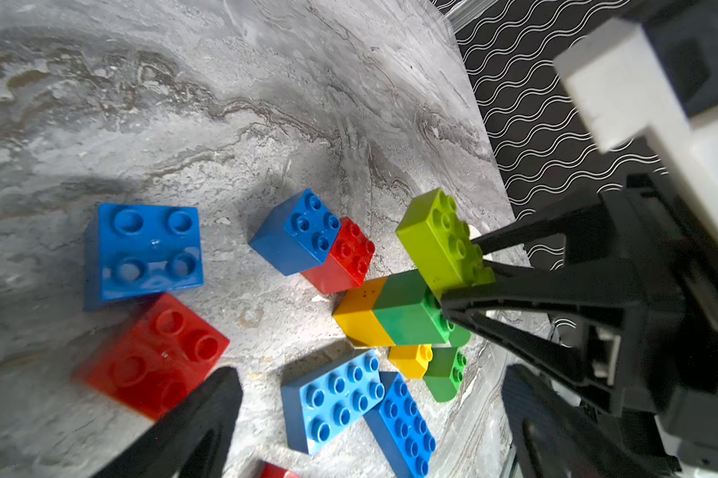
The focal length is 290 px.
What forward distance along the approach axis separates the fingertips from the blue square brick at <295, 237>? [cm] About 7.6 centimeters
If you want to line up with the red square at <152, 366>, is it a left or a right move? Left
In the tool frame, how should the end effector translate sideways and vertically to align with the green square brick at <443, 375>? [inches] 2.4 inches to the right and 5.6 inches down
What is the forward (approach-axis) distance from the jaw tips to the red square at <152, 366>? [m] About 0.006 meters
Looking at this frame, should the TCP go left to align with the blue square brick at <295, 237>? Yes
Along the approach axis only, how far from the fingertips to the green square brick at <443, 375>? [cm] About 10.9 centimeters
